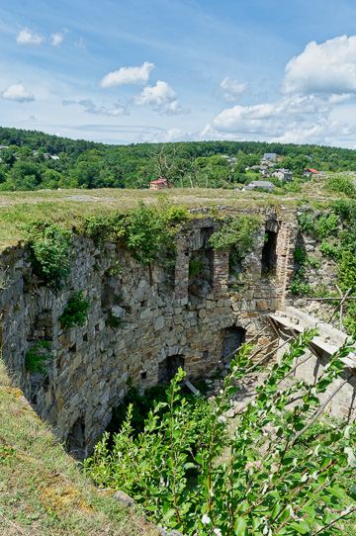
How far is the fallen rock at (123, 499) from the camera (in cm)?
270.7
